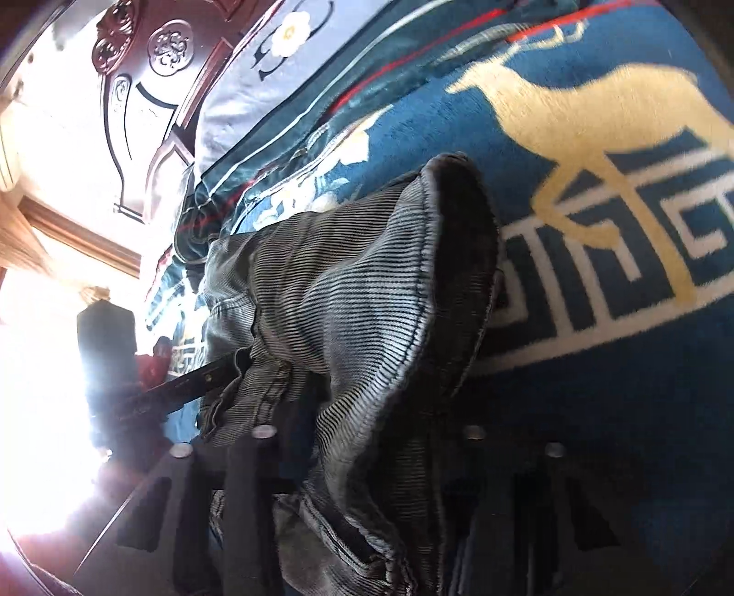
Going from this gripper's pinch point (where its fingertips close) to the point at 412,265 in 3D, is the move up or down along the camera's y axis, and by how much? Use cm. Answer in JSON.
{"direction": "up", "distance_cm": 4.8}

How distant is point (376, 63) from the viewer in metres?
0.210

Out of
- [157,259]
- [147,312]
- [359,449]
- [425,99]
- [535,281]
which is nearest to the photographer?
[359,449]

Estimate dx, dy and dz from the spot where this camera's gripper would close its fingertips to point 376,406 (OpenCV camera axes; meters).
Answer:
(0.002, -0.008, -0.054)

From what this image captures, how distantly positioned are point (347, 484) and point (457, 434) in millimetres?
38

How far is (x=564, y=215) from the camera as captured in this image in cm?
9.2

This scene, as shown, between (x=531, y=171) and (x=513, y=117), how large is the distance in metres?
0.045

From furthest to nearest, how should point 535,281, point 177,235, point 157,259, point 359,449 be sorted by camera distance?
point 157,259
point 177,235
point 535,281
point 359,449

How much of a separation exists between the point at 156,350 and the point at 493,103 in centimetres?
75.2

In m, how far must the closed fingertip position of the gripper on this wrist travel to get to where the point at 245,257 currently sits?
0.108

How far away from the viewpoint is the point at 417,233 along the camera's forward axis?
0.079m

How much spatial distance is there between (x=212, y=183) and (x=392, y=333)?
48.5 cm

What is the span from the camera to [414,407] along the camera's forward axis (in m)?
0.083

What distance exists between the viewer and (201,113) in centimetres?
41.9

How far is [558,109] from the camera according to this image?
0.096 meters

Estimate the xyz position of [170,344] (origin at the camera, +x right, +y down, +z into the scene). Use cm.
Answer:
(-49.0, 9.7, 58.6)

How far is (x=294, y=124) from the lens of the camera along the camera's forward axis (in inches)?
12.28

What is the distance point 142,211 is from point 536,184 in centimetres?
175.4

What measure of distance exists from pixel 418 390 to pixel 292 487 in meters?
0.048

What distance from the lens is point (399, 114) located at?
7.79 inches

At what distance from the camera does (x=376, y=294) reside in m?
0.085

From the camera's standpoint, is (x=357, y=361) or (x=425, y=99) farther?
(x=425, y=99)

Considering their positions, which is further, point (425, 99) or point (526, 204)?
point (425, 99)

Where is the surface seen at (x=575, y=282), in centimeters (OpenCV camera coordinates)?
(7.9, -0.9, 8.4)

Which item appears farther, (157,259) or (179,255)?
(157,259)

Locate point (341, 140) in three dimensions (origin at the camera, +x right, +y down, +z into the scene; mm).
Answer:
(-24, -171, 256)

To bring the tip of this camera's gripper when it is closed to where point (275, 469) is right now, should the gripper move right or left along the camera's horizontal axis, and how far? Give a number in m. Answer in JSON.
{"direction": "left", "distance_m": 0.027}
